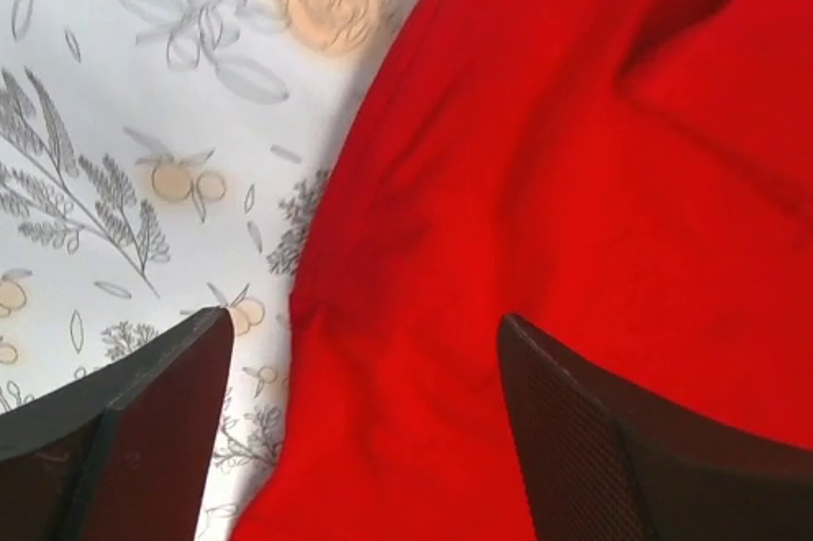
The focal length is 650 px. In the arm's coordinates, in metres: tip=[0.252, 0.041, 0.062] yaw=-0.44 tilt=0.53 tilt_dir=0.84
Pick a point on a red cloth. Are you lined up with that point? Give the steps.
Red cloth: at (626, 140)
Going straight down, the gripper lands at: (334, 251)
Error right in the picture ≈ 0.088 m
Error up in the picture ≈ 0.031 m
Picture right, in the arm's axes = (cos(yaw), sin(yaw)) = (cos(-0.44), sin(-0.44)) = (0.905, -0.426)
Picture up, in the arm's axes = (-sin(yaw), cos(yaw)) = (0.426, 0.905)
Move = error right × picture right + error up × picture up = 0.088 × (0.905, -0.426) + 0.031 × (0.426, 0.905) = (0.093, -0.009) m
Goal = tip + move = (0.252, 0.041) + (0.093, -0.009) = (0.345, 0.032) m
Distance to move = √(0.093² + (-0.009)²) = 0.093 m
Lined up (within 0.02 m)? 0.093 ≥ 0.02, so no
